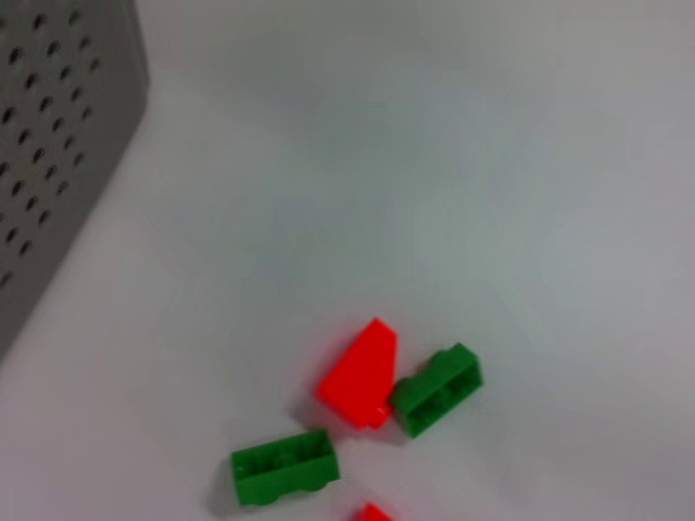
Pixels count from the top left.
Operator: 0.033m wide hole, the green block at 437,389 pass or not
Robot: yes
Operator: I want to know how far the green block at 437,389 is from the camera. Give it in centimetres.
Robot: 20.9cm
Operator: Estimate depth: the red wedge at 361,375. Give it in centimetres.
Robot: 20.9cm
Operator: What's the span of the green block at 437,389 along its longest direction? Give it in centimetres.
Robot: 3.2cm
